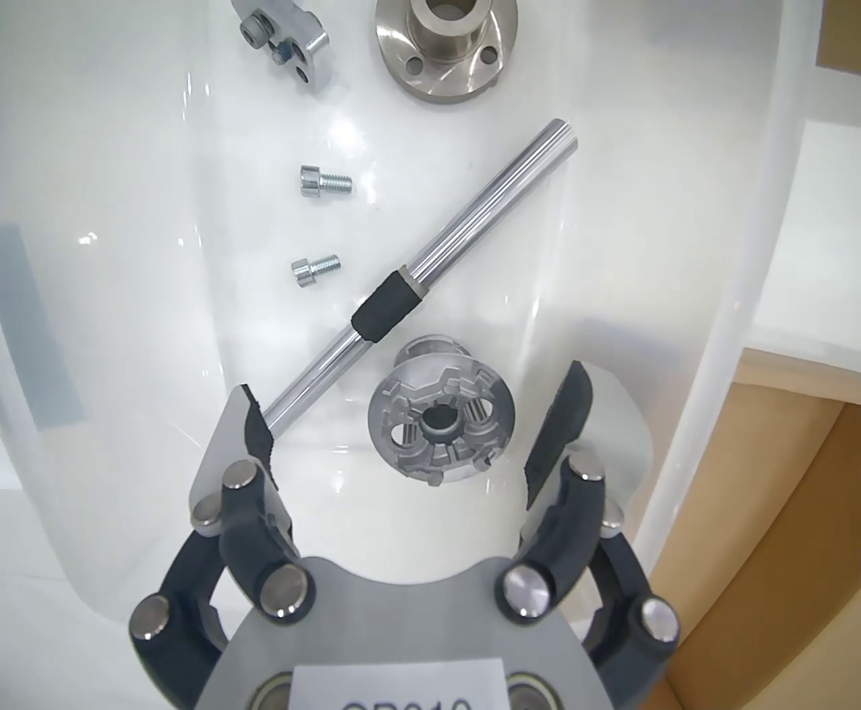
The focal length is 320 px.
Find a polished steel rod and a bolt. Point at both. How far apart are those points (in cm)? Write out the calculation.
Polished steel rod: pixel (554, 144), depth: about 14.5 cm
Bolt: pixel (306, 269), depth: about 16.3 cm
Offset in the image plane: about 13.3 cm
Depth offset = 16.3 - 14.5 = 1.8 cm
Total distance = sqrt(offset in the image plane^2 + depth offset^2) = sqrt(13.3^2 + 1.8^2) = 13.4 cm
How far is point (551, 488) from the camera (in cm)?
7.7
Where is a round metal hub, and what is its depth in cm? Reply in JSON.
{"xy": [444, 50], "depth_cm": 12.1}
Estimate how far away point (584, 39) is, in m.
0.132
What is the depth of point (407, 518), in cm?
22.0
